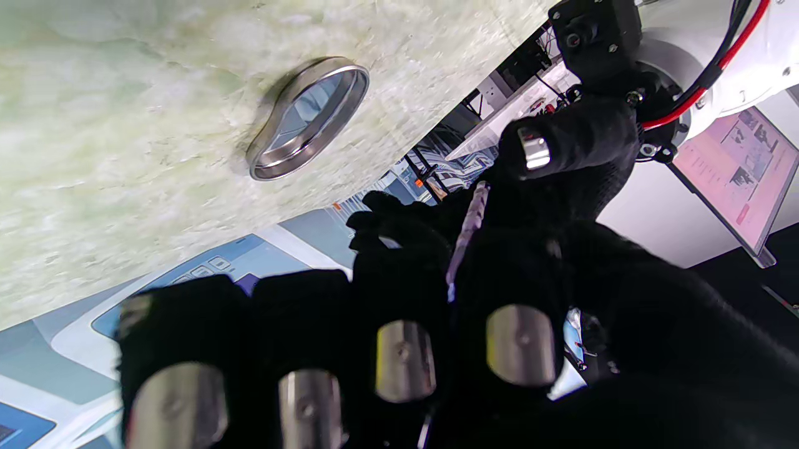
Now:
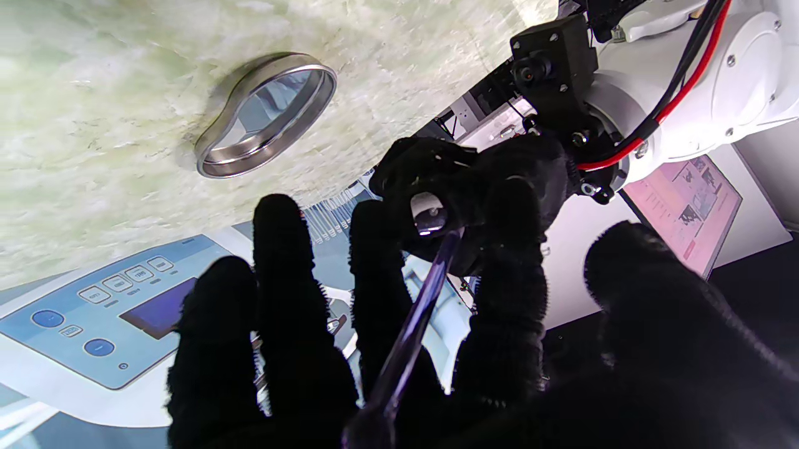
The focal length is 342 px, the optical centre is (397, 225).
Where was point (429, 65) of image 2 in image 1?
[455, 50]
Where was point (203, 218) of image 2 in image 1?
[253, 218]
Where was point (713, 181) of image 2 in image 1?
[768, 139]
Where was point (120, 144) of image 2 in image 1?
[185, 158]
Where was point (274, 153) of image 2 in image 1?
[315, 152]
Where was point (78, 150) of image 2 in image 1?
[153, 167]
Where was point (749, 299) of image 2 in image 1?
out of view
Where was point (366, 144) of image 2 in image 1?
[396, 134]
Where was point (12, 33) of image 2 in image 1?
[103, 72]
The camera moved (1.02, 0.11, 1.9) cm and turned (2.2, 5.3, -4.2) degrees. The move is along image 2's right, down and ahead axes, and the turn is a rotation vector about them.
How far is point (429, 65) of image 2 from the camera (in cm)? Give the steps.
In image 1: (455, 50)
Lens distortion: small
With the camera's turn undone = (455, 50) rotated by (-2.2, -5.3, 4.2) degrees = (434, 72)
Parallax in y = 72 - 65 = 7 px, too small to triangulate
Depth by eye ≈ 54.8 cm
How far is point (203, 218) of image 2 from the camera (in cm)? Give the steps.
In image 1: (253, 218)
Lens distortion: small
With the camera's turn undone = (253, 218) rotated by (-2.2, -5.3, 4.2) degrees = (215, 219)
Parallax in x = 215 - 203 = 12 px
Pixels from centre = 215 - 397 = -182 px
Depth = (focal length · move right - pixels from centre · move ahead) / parallax = (342 · 1.02 - (-182) · 1.9) / 12 = (348.84 - (-345.8)) / 12 = 694.64 / 12 = 57.9 cm
